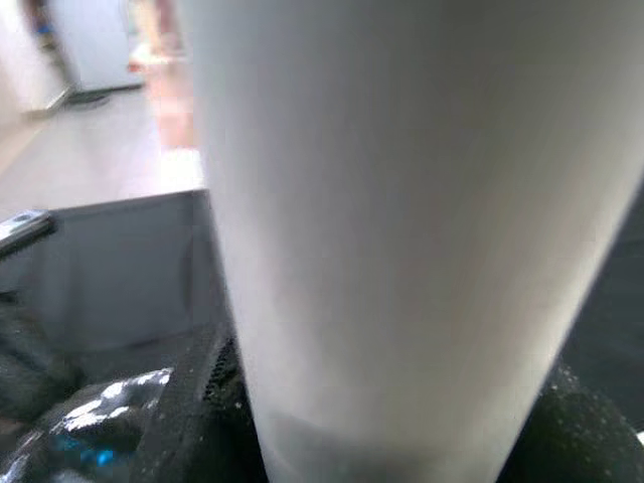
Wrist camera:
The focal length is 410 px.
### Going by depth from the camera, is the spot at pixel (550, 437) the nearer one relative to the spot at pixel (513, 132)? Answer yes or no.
no

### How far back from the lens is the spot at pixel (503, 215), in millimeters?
42mm

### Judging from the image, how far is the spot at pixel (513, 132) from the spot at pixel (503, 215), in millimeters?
9mm

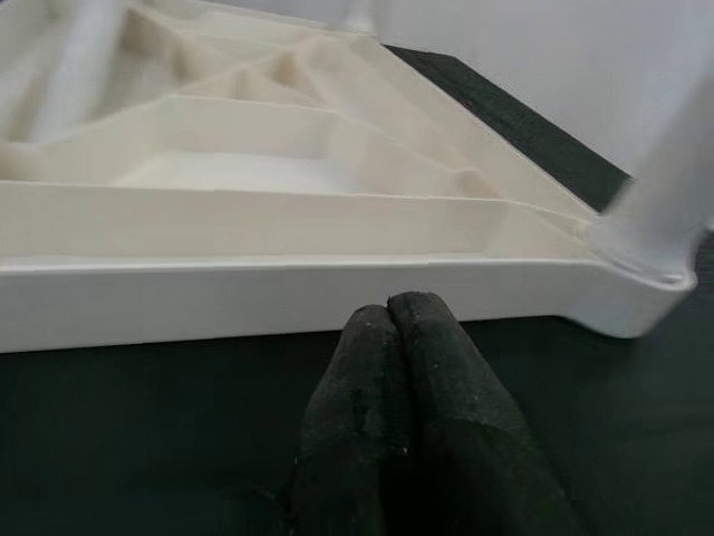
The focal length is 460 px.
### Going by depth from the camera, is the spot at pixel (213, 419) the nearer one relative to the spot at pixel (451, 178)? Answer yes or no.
yes

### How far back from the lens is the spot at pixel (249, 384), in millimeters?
155mm

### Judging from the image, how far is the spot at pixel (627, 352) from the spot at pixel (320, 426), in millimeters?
221mm

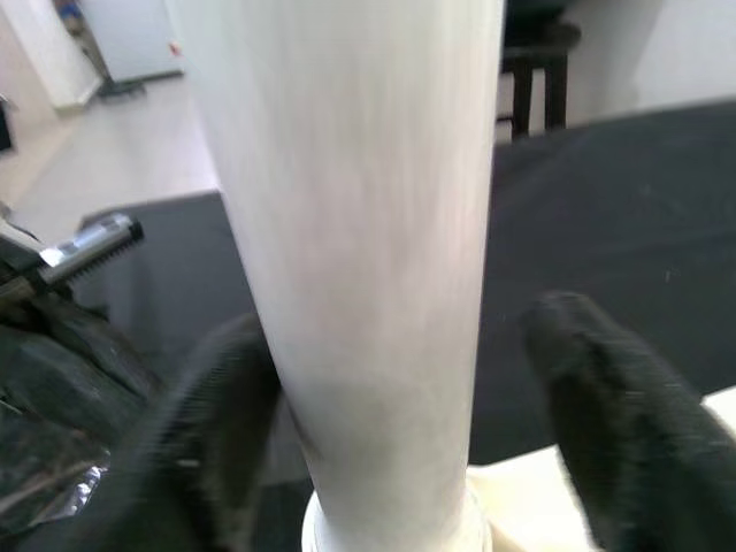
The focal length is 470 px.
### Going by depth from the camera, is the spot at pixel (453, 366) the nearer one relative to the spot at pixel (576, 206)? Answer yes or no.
yes

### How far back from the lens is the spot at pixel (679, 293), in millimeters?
244mm

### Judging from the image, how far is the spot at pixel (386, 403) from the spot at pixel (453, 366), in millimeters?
12mm

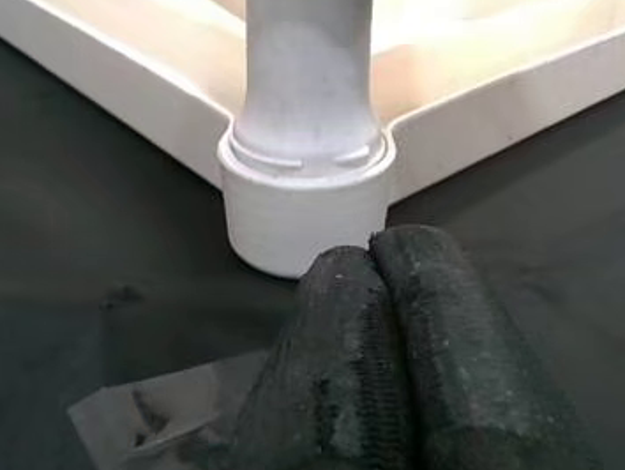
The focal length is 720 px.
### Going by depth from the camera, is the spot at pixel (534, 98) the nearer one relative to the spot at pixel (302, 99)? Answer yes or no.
no

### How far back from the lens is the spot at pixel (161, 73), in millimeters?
263mm

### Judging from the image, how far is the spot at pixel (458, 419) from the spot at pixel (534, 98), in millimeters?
261mm

